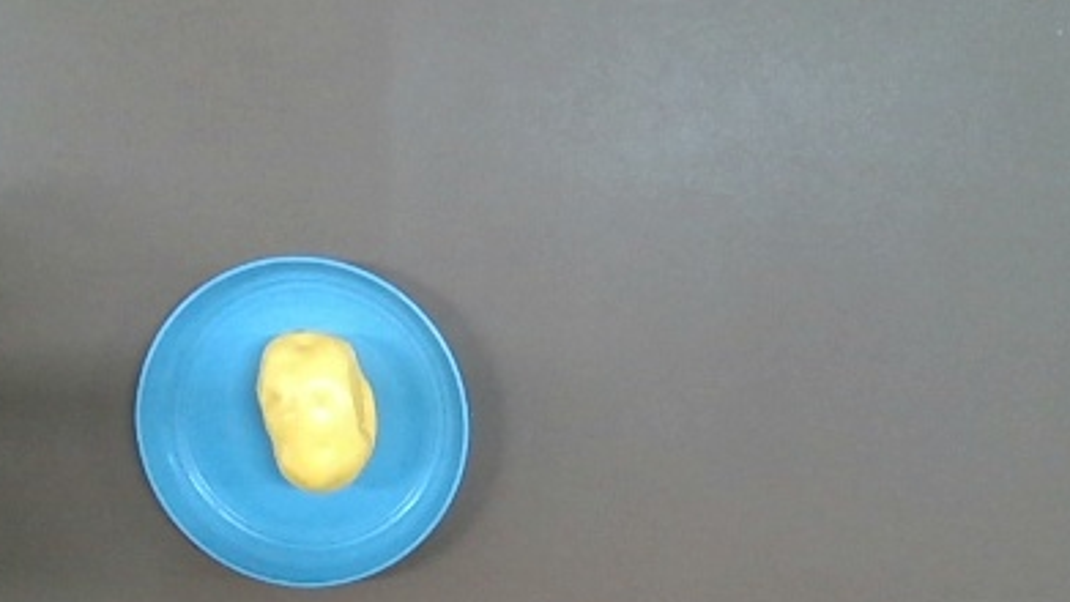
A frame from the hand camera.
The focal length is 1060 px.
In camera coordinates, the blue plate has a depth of 65.0 cm.
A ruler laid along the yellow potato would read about 9.2 cm.
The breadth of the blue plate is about 19.7 cm.
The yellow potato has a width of 6.3 cm.
